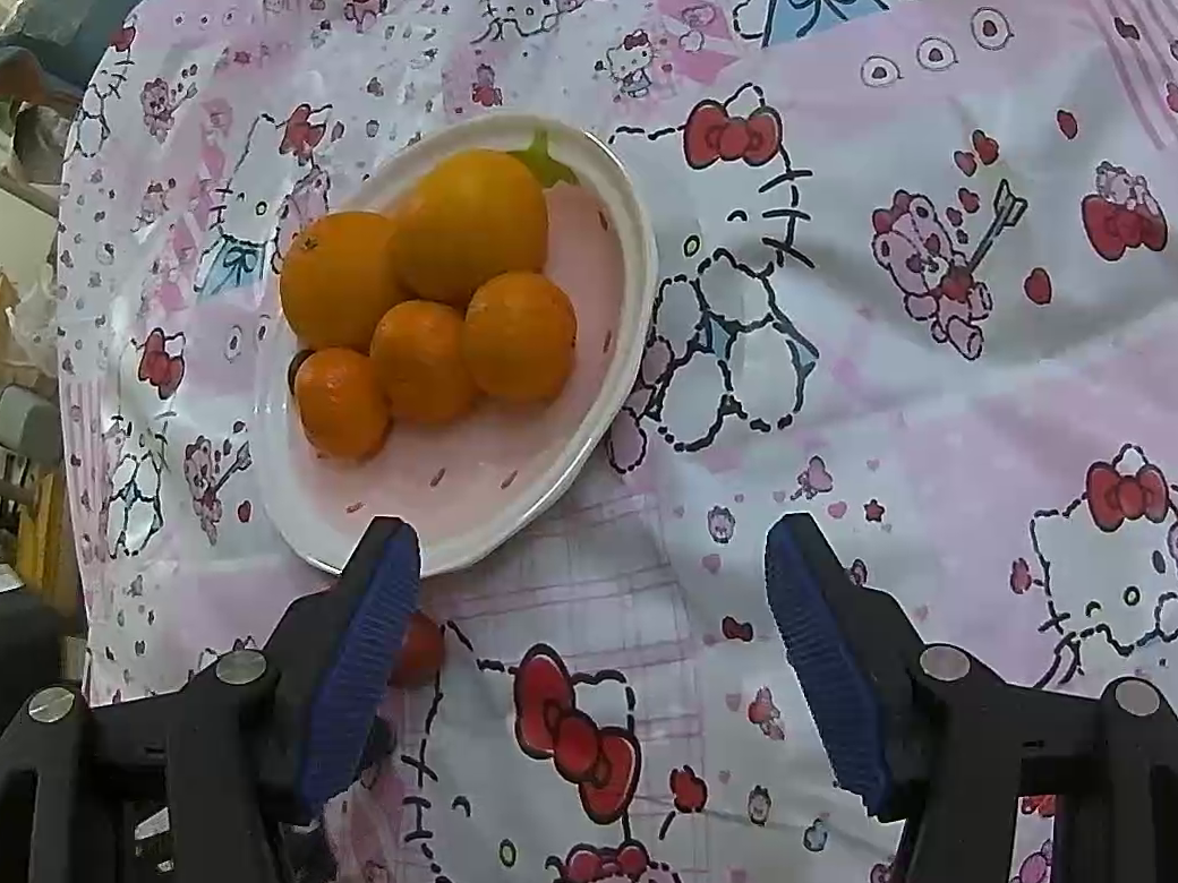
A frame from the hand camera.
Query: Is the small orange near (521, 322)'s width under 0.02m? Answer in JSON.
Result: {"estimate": false}
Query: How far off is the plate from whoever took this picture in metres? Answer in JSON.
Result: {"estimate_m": 0.246}
